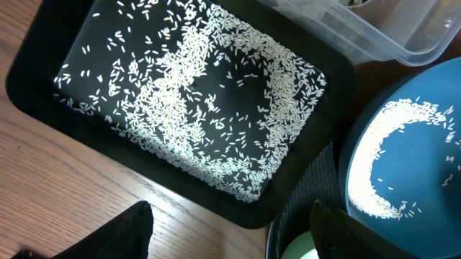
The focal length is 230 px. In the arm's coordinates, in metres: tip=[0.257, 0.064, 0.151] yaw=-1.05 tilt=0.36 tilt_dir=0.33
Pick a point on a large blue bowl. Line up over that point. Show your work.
Large blue bowl: at (413, 168)
Where the gripper would land: (221, 145)
Offset right in the picture ≈ 0.217 m
Offset up in the picture ≈ -0.025 m
Picture right, in the arm's axes = (cos(yaw), sin(yaw)) = (cos(-1.05), sin(-1.05)) = (0.498, -0.867)
Picture up, in the arm's axes = (-sin(yaw), cos(yaw)) = (0.867, 0.498)
Move = offset right · picture right + offset up · picture up = 0.217 · (0.498, -0.867) + (-0.025) · (0.867, 0.498) = (0.086, -0.201) m
New position = tip + move = (0.257, 0.064) + (0.086, -0.201) = (0.343, -0.137) m
Distance to move = √(0.086² + (-0.201)²) = 0.219 m
Already lined up (within 0.02 m)? 0.219 ≥ 0.02, so no
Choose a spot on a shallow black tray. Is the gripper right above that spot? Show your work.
Shallow black tray: at (61, 14)
Where the gripper would land: (221, 145)
Offset right in the picture ≈ -0.148 m
Offset up in the picture ≈ 0.126 m
Picture right, in the arm's axes = (cos(yaw), sin(yaw)) = (cos(-1.05), sin(-1.05)) = (0.498, -0.867)
Picture up, in the arm's axes = (-sin(yaw), cos(yaw)) = (0.867, 0.498)
Move = offset right · picture right + offset up · picture up = -0.148 · (0.498, -0.867) + 0.126 · (0.867, 0.498) = (0.036, 0.191) m
New position = tip + move = (0.257, 0.064) + (0.036, 0.191) = (0.293, 0.255) m
Distance to move = √(0.036² + 0.191²) = 0.194 m
Lined up (within 0.02 m)? 0.194 ≥ 0.02, so no
